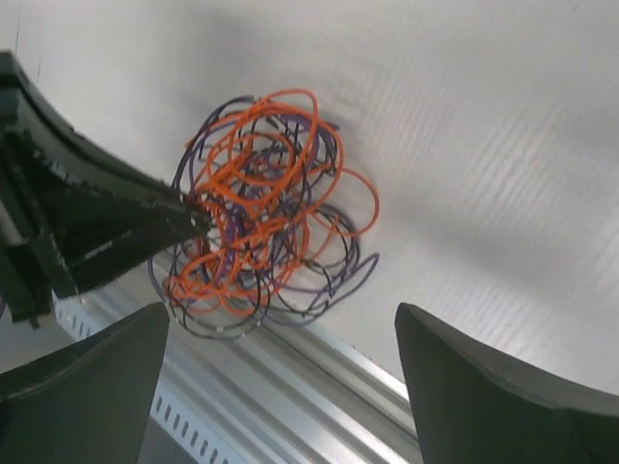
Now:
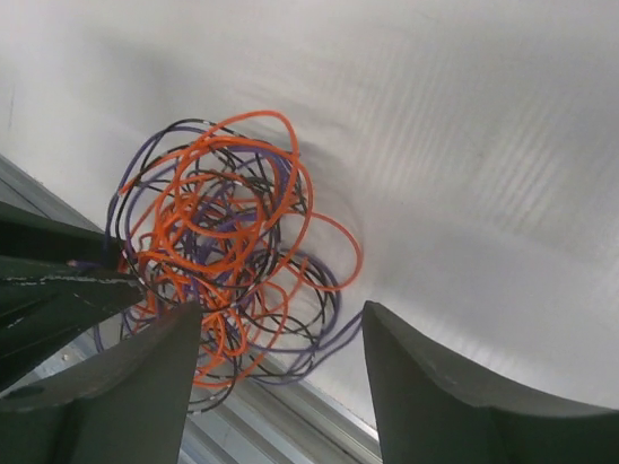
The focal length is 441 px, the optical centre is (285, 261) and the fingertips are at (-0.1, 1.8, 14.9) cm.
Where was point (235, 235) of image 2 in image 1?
[275, 184]
